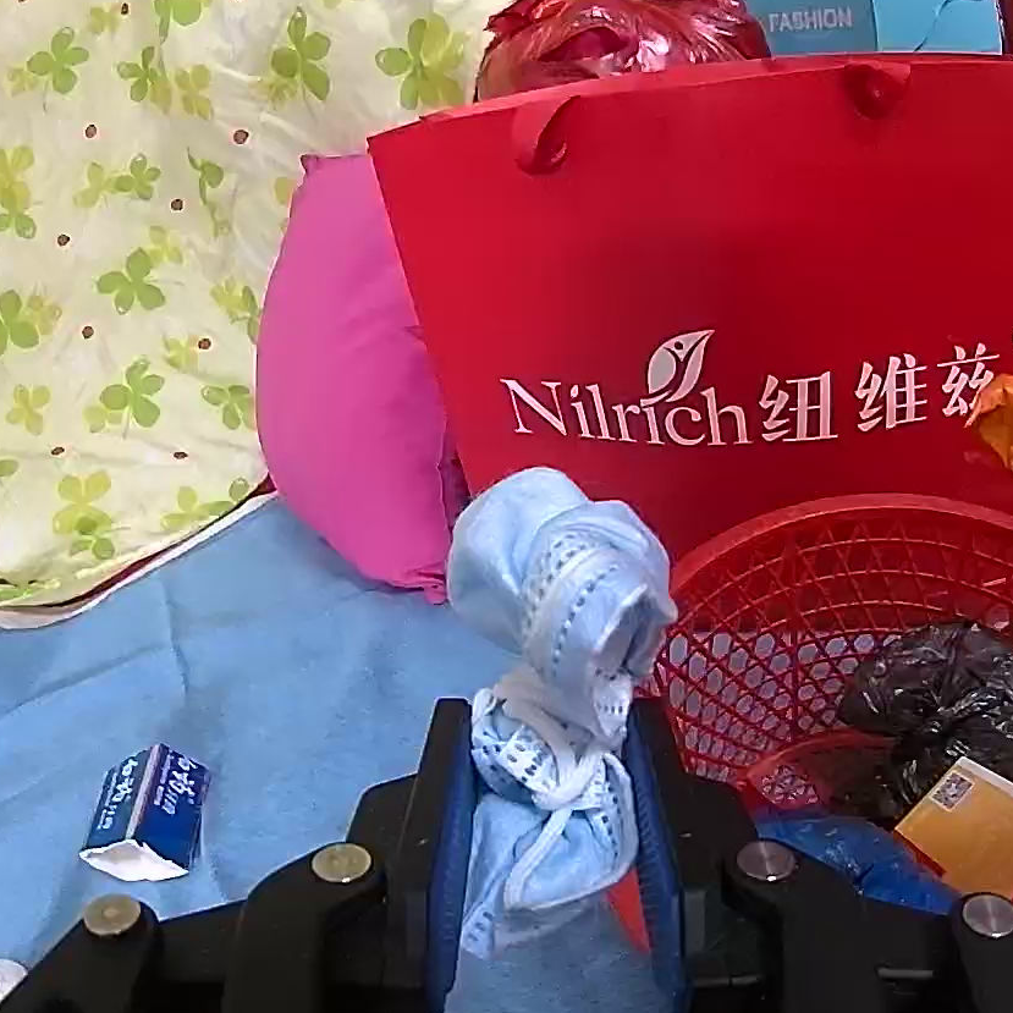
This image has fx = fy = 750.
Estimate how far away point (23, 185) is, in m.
0.79
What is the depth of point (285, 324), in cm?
61.7
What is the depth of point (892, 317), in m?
0.29
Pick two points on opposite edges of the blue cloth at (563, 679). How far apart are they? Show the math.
Real size ≈ 7.0 cm
Endpoints: (556, 472), (572, 917)
Size in pixels = √((572 - 556)² + (917 - 472)²) = 445 px
